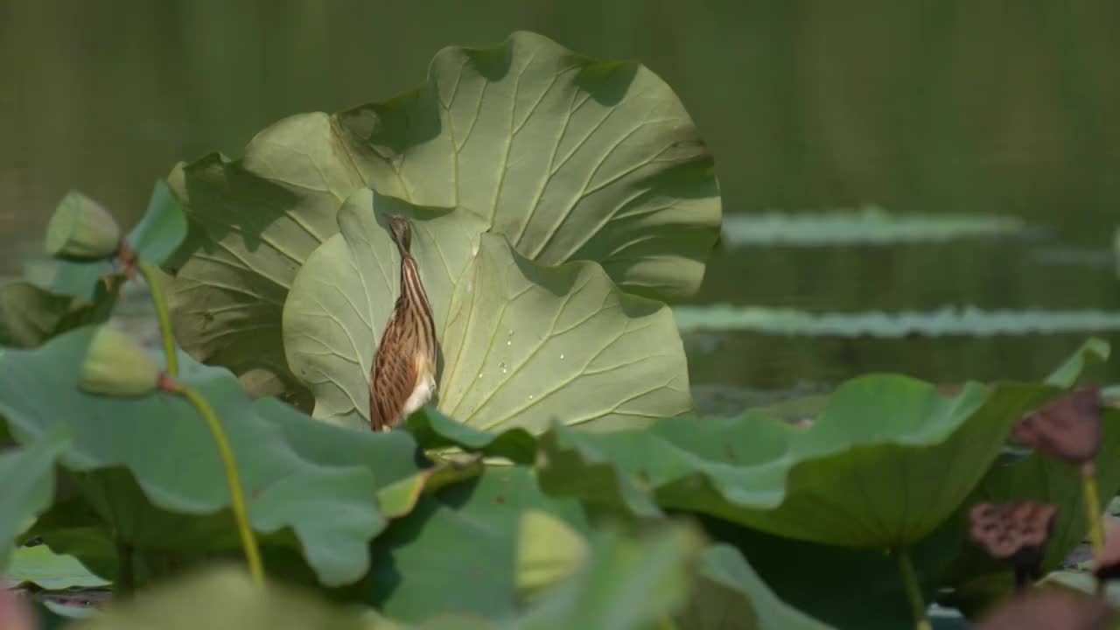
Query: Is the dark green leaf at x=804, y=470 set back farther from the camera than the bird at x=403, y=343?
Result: no
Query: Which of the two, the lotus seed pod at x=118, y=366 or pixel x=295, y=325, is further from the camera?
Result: pixel x=295, y=325
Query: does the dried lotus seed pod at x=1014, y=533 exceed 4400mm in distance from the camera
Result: no
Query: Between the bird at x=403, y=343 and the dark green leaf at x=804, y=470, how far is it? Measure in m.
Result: about 0.898m
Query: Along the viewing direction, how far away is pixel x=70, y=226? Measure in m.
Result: about 2.277m
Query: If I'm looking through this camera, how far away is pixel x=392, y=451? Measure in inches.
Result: about 96.6in
